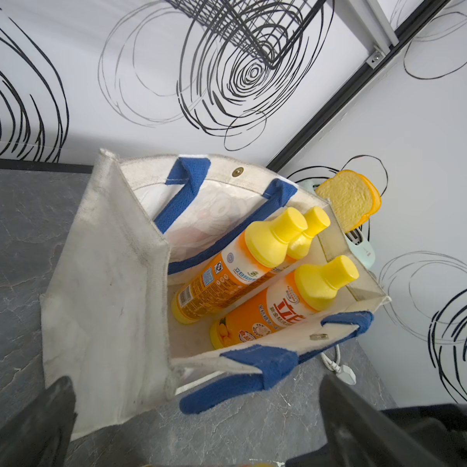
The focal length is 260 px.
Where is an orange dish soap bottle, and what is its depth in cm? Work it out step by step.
Position in the image: (254, 253)
Opposite edges: (223, 249), (253, 282)
Span in the image = √((253 − 223)² + (282 − 249)²) = 45 px
Physical span ≈ 5.1 cm
Depth = focal length × physical span ÷ span in the image = 260 × 5.1 ÷ 45 = 29.5 cm
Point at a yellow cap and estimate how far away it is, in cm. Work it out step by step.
Position in the image: (319, 281)
Opposite edges: (302, 296), (346, 256)
Span in the image = √((346 − 302)² + (296 − 256)²) = 59 px
Physical span ≈ 6.2 cm
Depth = focal length × physical span ÷ span in the image = 260 × 6.2 ÷ 59 = 27.3 cm
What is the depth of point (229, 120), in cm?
59.1
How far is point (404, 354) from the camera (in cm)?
64.2
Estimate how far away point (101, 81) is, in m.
0.399
